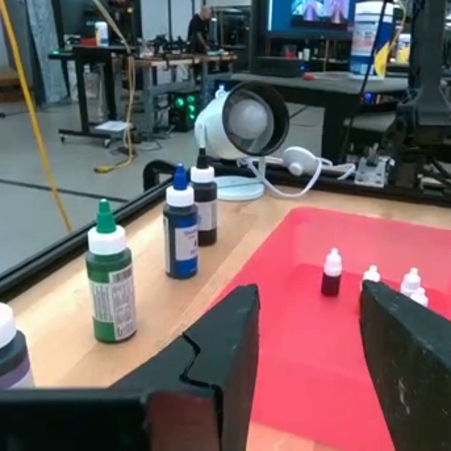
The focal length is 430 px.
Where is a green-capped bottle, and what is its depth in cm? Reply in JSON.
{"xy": [109, 253], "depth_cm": 31.9}
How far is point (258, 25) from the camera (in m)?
1.180
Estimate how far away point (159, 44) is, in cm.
354.3
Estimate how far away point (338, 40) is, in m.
1.312
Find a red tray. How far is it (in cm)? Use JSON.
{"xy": [317, 403], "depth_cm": 26.3}
